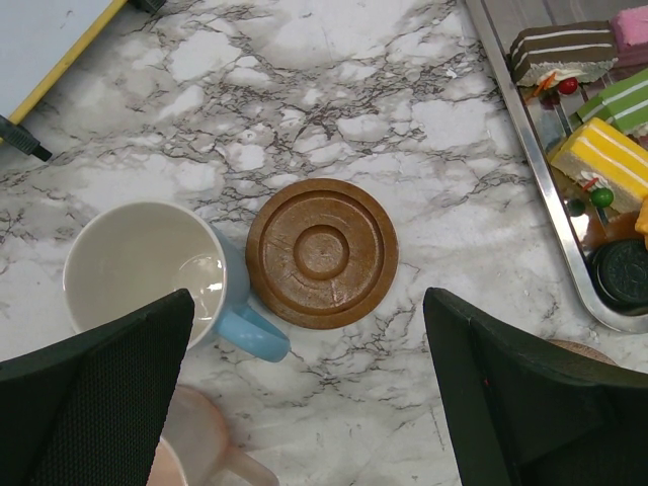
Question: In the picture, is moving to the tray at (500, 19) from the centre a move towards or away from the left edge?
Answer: away from

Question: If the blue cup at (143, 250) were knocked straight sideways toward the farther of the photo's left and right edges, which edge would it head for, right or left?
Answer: right

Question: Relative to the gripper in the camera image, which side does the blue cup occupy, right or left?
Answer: left

